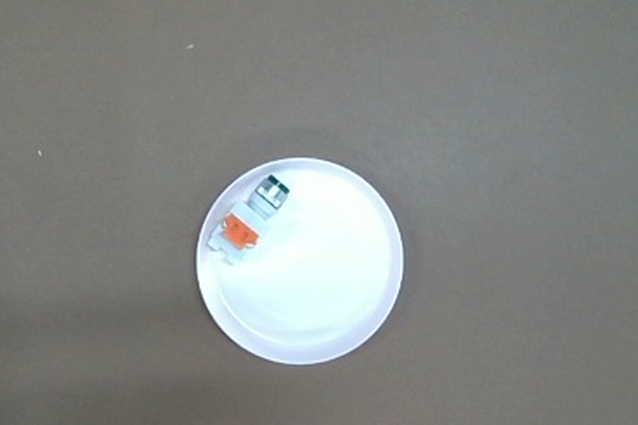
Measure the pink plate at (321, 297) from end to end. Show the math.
Real span ≈ 18.6 cm
Opposite edges: (299, 158), (299, 365)
Span in pixels = 365 − 158 = 207 px
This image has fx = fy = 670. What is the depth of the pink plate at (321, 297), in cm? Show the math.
Depth = focal length × real span / span in pixels = 670 × 18.6 / 207 = 60.2 cm
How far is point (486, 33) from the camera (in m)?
0.595
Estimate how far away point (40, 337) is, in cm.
62.9
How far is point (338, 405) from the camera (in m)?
0.628
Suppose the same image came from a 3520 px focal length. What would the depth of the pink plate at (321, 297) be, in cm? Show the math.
Depth = focal length × real span / span in pixels = 3520 × 18.6 / 207 = 316.3 cm
